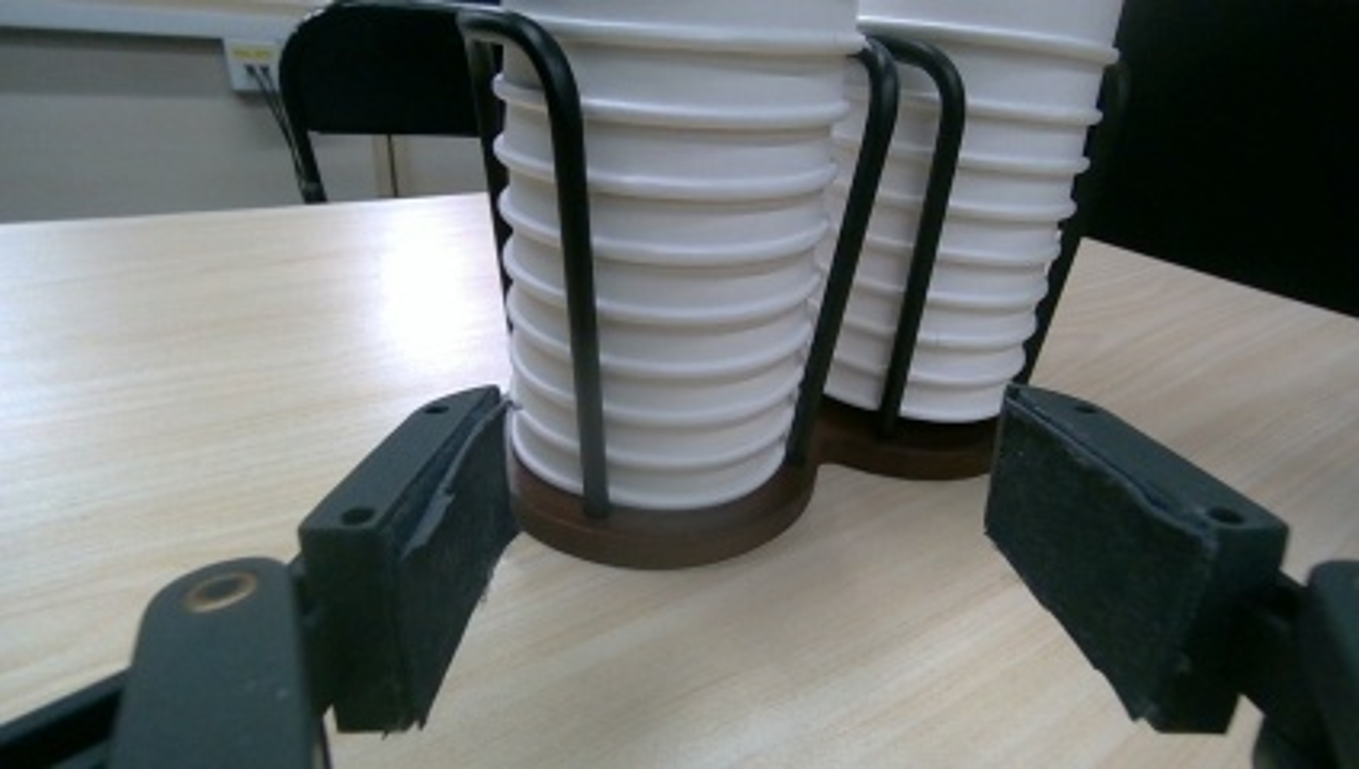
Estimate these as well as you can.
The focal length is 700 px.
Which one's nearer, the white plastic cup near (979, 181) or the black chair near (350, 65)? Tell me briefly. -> The white plastic cup is closer.
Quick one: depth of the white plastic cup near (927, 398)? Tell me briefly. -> That's 23 cm.
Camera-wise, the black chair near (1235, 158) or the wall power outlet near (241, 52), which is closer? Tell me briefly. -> Pretty sure it's the black chair.
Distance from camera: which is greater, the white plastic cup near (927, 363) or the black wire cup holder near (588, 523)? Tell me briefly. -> That's the white plastic cup.
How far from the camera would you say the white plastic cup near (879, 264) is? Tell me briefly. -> About 22 cm from the camera.
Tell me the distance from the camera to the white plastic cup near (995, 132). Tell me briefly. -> That's 19 cm.
